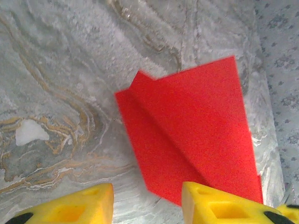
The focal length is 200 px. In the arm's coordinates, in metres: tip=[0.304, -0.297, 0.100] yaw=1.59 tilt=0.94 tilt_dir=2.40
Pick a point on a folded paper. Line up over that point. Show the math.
Folded paper: at (191, 135)
Spot straight below the gripper: (73, 178)
Error right in the image ≈ 0.063 m
Error up in the image ≈ 0.034 m
Image right, in the arm's axes = (cos(yaw), sin(yaw)) = (cos(1.59), sin(1.59)) = (-0.019, 1.000)
Image up, in the arm's axes = (-sin(yaw), cos(yaw)) = (-1.000, -0.019)
Move = error right * image right + error up * image up = 0.063 * (-0.019, 1.000) + 0.034 * (-1.000, -0.019) = (-0.035, 0.062) m
Goal = tip + move = (0.304, -0.297) + (-0.035, 0.062) = (0.269, -0.235) m
Length of the move = sqrt((-0.035)^2 + 0.062^2) = 0.071 m
Lined up before moving (within 0.02 m)? 0.071 >= 0.02, so no
